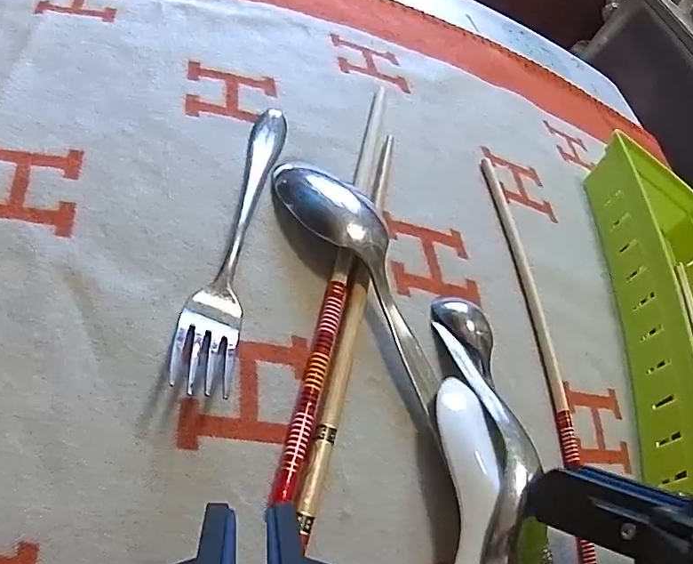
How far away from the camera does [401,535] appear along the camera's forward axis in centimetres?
17.0

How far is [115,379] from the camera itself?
15.7 centimetres

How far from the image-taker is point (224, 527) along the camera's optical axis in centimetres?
10.1

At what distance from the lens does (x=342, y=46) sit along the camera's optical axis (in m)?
0.322

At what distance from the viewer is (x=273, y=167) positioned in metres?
0.235

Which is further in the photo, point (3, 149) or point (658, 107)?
point (658, 107)

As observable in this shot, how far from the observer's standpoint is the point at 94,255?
0.176 m

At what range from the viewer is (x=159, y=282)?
7.15 inches

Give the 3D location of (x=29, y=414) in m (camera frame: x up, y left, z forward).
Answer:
(-0.037, 0.093, 0.138)

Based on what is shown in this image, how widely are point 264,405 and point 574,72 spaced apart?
528mm

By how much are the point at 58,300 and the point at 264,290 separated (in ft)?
0.242

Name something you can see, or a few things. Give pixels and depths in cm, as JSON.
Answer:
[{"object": "green slotted tray", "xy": [633, 202], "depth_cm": 31.1}, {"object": "large steel spoon", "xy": [518, 472], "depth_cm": 17.4}, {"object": "white chopstick", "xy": [532, 307], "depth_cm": 26.0}, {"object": "white ceramic spoon", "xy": [462, 479], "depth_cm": 17.2}, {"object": "fork", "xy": [214, 295], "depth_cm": 18.7}]

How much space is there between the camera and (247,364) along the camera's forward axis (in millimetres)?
180

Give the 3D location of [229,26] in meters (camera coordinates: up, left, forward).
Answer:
(0.150, 0.061, 0.287)

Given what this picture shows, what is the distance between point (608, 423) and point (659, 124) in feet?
2.843

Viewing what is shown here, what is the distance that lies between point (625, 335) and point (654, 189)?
0.496 feet

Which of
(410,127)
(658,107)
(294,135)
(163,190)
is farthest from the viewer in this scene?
(658,107)

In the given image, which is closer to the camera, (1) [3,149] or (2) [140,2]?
(1) [3,149]
